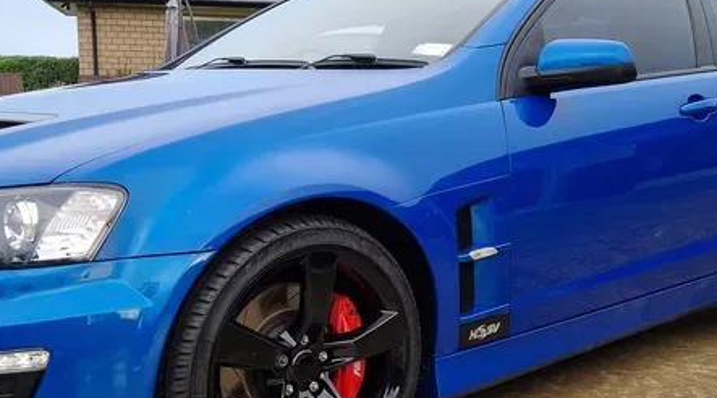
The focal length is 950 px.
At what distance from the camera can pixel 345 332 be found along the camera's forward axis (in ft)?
7.43

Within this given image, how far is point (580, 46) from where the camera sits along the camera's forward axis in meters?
2.56

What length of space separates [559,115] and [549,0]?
404mm

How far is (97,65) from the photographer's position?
16563 mm

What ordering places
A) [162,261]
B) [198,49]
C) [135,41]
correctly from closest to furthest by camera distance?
1. [162,261]
2. [198,49]
3. [135,41]

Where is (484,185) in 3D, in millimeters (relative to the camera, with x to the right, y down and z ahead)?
(323, -34, 2447)

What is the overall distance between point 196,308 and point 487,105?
1.00m

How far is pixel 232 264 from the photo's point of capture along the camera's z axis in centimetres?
200

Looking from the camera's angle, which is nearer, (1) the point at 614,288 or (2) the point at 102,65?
(1) the point at 614,288

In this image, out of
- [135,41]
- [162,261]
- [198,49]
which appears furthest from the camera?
[135,41]

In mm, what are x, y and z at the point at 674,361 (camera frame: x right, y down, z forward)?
(1126, 580, 3366)

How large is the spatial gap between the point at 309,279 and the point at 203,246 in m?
0.31

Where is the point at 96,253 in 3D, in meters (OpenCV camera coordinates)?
(-0.51, 0.11, 1.84)

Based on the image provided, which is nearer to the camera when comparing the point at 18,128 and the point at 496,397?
the point at 18,128

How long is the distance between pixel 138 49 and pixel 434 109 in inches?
579

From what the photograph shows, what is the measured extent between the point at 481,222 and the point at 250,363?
74cm

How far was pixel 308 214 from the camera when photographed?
2.17 metres

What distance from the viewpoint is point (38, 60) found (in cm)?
2181

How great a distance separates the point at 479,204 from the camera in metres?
2.44

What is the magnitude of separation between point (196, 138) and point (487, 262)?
0.86 metres

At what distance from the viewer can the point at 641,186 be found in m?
2.86

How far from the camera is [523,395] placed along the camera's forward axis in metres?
3.02

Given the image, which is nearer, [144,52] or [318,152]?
[318,152]
